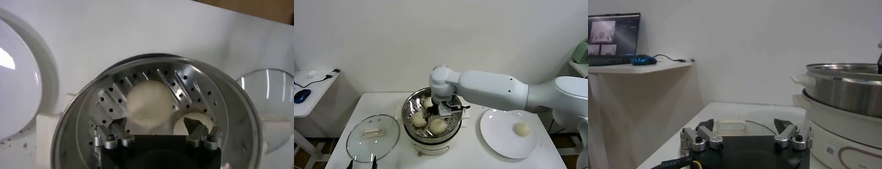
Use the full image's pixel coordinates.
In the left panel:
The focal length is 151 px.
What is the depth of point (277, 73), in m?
0.439
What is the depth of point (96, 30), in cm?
36.0
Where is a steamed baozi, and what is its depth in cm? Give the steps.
Pixel: (148, 103)
Opposite edges: (149, 81), (149, 128)
Span in pixels = 128 - 81 = 47 px
Physical span: about 7.2 cm
Distance = focal length * physical span / span in pixels = 151 * 7.2 / 47 = 23.1 cm
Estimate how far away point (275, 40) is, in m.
0.415
